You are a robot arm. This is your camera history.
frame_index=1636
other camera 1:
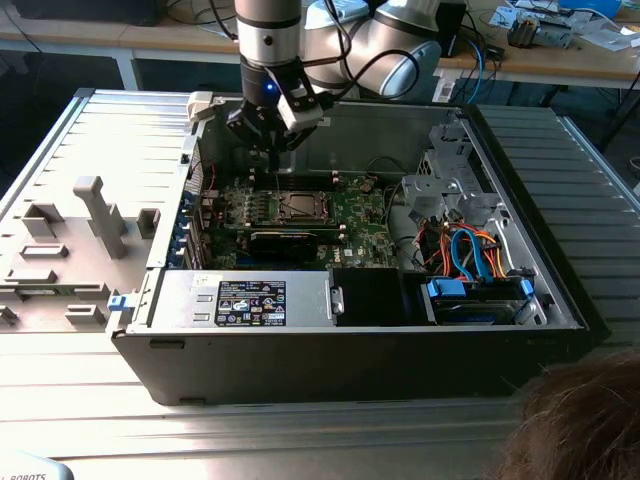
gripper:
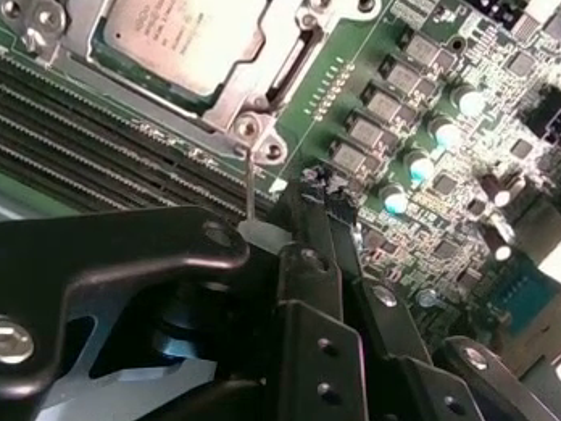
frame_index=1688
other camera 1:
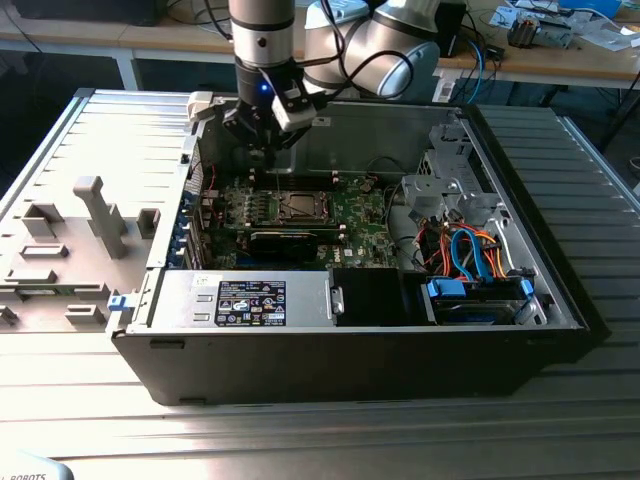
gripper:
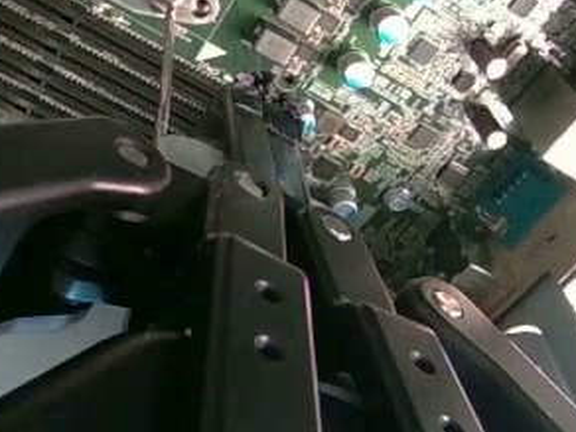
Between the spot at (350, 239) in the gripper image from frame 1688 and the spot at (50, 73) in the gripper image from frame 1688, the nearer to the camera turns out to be the spot at (350, 239) in the gripper image from frame 1688.
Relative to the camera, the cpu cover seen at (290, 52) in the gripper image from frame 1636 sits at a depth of 202mm.
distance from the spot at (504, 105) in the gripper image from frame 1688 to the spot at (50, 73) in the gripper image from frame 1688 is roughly 128mm
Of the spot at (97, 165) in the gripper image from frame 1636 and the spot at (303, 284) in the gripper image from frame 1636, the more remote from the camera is the spot at (97, 165) in the gripper image from frame 1636.
